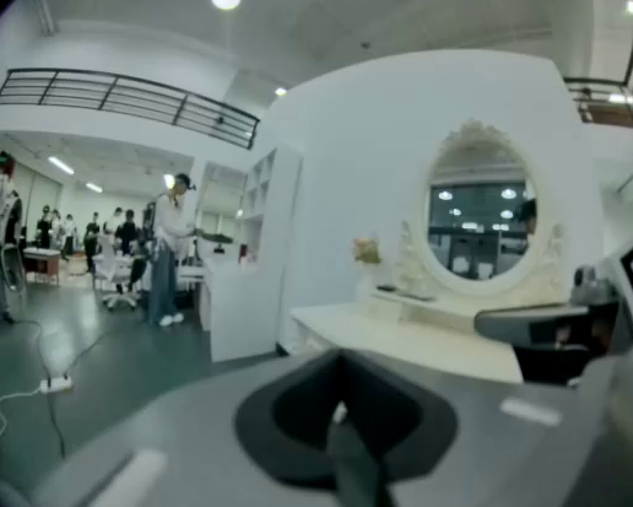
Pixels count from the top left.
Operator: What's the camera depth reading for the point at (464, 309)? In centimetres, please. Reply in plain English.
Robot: The depth is 47cm.
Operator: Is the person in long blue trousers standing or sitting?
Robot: Standing
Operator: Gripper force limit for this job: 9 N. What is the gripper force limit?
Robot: The gripper force limit is 9 N.
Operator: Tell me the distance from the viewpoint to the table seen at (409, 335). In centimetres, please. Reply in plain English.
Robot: It's 47cm away.
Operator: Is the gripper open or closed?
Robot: Can't tell for sure
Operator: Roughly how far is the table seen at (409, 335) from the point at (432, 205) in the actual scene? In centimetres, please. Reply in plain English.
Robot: Best guess: 55cm.
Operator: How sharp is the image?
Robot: The image is rather soft and blurry, with wide-angle distortion.
